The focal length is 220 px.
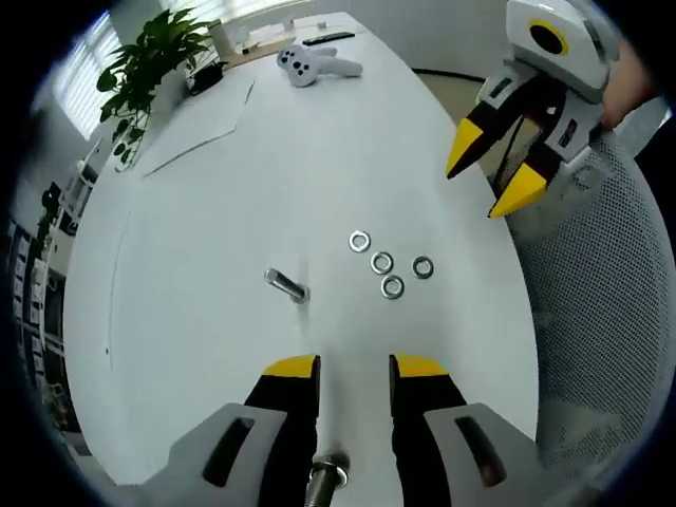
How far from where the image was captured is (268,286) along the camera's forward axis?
7.49 inches

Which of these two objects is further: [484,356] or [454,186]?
[454,186]

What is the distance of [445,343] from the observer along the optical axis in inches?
6.31

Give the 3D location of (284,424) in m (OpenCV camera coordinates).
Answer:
(-0.020, 0.051, 0.052)

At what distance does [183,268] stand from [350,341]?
203 mm

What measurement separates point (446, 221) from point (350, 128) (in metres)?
0.168

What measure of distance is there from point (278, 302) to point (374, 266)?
0.089m

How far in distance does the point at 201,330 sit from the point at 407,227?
0.226m

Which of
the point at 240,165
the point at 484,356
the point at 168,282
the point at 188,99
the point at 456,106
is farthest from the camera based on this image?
the point at 456,106

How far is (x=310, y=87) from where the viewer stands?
306 millimetres

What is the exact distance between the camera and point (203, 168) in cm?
26.0

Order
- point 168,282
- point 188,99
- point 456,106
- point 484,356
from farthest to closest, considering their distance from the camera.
point 456,106
point 188,99
point 168,282
point 484,356

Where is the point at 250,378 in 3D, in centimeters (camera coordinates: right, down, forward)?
(-8.7, 10.8, 16.2)

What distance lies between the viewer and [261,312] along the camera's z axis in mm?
183

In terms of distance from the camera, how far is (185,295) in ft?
0.638

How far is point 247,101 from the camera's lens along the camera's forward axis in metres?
0.316

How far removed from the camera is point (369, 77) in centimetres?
30.4

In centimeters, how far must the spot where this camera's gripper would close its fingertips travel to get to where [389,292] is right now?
6.9

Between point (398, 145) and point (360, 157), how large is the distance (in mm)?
50

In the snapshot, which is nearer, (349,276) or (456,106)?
(349,276)

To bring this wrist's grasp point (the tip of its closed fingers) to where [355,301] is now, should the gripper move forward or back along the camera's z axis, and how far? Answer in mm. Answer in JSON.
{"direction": "forward", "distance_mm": 55}

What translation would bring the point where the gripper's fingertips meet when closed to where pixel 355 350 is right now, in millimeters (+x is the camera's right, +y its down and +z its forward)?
(7, 24, 42)

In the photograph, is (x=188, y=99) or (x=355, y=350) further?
(x=188, y=99)

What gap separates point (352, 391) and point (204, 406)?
15.6cm

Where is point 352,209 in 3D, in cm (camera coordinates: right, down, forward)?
(0.3, -4.4, 20.9)

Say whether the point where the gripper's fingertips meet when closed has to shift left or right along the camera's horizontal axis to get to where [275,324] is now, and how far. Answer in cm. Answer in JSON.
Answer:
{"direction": "left", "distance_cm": 6.1}

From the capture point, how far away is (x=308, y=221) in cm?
20.9
